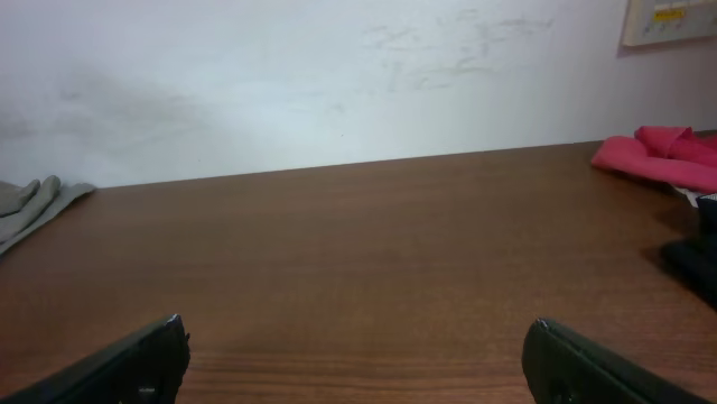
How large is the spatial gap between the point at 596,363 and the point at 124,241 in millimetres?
573

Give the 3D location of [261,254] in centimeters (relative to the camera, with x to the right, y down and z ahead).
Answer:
(-11.2, 6.4, 43.3)

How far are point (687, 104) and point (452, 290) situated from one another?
516mm

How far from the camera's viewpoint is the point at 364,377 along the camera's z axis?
0.274 meters

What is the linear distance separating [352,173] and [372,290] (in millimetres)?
276

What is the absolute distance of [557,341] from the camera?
8.0cm

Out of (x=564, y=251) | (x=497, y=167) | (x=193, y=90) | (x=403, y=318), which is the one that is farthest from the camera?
(x=193, y=90)

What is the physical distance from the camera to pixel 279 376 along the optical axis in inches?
11.20

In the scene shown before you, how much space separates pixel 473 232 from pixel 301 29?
381 millimetres

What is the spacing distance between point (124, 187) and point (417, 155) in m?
0.547

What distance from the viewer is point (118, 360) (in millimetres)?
68

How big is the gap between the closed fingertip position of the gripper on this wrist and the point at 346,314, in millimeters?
247

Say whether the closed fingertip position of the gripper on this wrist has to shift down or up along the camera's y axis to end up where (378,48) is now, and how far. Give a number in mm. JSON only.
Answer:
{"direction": "up", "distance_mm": 261}

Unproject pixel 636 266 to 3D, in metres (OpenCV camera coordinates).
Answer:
(0.261, 0.061, 0.334)

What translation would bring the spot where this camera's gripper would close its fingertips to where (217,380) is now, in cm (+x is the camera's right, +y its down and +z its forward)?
(-10.9, 10.9, 19.3)

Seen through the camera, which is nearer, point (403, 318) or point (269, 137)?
point (403, 318)

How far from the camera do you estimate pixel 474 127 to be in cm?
58.8

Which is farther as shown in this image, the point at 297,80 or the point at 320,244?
the point at 297,80

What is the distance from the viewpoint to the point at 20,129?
2.135 feet

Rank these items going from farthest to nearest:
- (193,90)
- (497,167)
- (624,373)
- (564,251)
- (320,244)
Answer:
(193,90), (497,167), (320,244), (564,251), (624,373)

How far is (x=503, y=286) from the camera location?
0.335m

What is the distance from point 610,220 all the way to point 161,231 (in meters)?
0.569

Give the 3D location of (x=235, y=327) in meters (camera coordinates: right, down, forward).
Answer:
(-0.111, 0.117, 0.337)

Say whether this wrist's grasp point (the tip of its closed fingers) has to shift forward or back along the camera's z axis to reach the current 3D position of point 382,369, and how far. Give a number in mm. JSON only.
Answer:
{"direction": "forward", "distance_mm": 182}

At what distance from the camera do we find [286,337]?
31.8 cm

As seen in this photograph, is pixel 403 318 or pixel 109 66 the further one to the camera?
pixel 109 66

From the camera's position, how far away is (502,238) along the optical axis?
397 mm
